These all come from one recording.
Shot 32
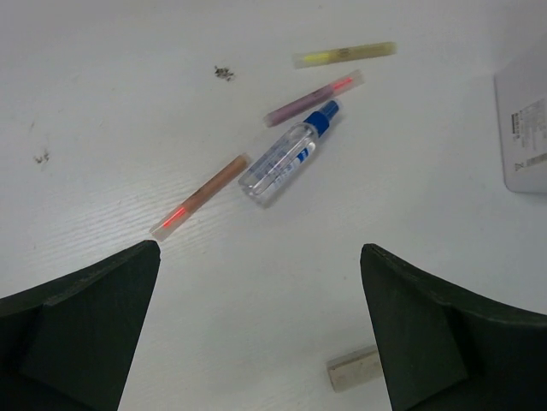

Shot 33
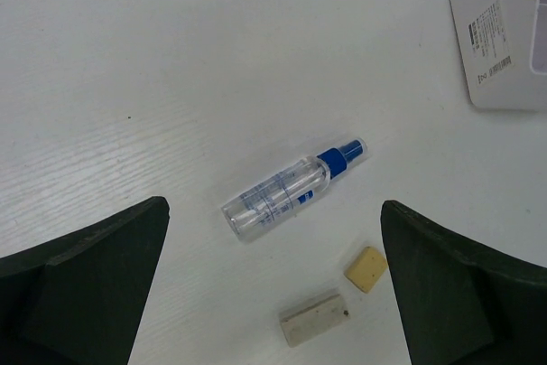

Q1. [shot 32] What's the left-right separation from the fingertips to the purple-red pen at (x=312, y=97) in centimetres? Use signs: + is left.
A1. -4.8

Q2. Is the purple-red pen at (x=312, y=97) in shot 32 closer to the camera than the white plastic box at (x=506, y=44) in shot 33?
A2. No

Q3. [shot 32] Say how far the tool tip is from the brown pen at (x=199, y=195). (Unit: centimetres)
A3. 18.4

